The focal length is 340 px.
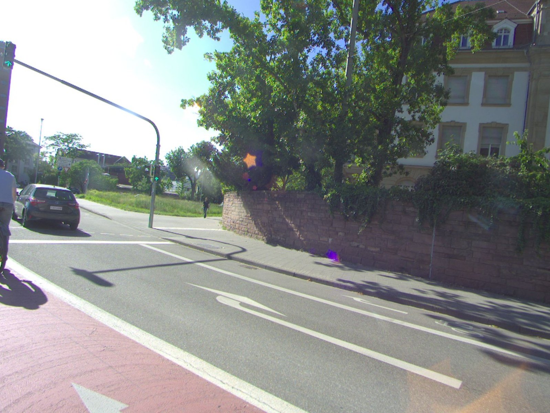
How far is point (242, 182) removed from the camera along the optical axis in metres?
17.4

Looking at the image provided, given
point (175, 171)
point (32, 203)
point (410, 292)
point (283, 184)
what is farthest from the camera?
point (175, 171)

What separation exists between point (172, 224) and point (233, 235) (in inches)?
228

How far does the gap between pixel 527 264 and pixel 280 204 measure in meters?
9.23

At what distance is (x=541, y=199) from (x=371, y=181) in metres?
9.69

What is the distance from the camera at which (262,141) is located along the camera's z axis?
1841 centimetres

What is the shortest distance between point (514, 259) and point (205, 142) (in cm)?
5258

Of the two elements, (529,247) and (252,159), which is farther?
(252,159)

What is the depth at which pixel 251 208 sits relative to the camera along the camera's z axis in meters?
17.8

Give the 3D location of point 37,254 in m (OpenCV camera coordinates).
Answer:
(-5.33, 1.03, 7.62)

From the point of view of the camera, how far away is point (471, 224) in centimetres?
952

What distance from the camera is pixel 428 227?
33.5 ft

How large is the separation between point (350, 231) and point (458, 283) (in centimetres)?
374

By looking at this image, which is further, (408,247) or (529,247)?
(408,247)

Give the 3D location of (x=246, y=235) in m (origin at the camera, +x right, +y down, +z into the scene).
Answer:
(-1.53, 1.50, 18.07)

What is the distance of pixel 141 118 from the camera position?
54.7 feet

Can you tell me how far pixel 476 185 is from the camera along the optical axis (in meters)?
9.86

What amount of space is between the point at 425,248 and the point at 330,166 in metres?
4.37

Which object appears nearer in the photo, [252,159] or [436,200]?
[436,200]

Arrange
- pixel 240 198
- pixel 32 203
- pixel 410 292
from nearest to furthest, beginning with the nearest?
pixel 410 292
pixel 32 203
pixel 240 198

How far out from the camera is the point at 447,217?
984 centimetres

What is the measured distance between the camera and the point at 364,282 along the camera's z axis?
8.91 metres

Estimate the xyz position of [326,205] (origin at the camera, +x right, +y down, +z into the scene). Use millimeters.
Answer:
(1965, -45, 13039)
